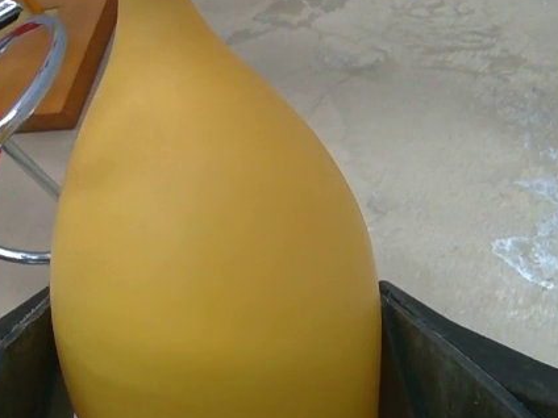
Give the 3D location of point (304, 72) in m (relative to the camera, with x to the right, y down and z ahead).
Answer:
(0.016, -0.090, 0.375)

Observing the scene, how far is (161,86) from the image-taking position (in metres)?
0.090

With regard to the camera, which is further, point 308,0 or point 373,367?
point 308,0

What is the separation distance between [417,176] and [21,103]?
0.221 meters

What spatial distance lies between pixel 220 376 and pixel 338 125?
0.891 feet

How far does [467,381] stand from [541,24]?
313 millimetres

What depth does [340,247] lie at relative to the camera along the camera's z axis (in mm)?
100

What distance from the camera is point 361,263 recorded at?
10.6 centimetres

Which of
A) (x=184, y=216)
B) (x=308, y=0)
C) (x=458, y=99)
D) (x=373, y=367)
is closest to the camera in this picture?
(x=184, y=216)

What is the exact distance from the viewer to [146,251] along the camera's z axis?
88 mm

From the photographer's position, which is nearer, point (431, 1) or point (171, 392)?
point (171, 392)

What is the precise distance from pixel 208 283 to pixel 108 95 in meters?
0.036

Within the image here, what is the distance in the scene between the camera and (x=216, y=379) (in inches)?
3.54

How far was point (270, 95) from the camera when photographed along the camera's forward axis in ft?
0.325

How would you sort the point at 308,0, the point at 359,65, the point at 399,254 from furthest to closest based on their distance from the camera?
the point at 308,0 → the point at 359,65 → the point at 399,254

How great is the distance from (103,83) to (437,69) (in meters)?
0.288

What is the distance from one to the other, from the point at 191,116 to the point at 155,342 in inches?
1.41

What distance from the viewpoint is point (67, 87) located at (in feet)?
1.322

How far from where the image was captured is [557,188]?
0.292 m

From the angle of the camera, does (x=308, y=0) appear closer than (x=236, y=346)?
No

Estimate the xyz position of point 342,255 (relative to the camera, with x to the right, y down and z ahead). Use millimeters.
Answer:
(11, 8, 101)

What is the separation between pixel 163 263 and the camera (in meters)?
0.087

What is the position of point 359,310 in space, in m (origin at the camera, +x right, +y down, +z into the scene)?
(0.014, 0.018, 0.104)
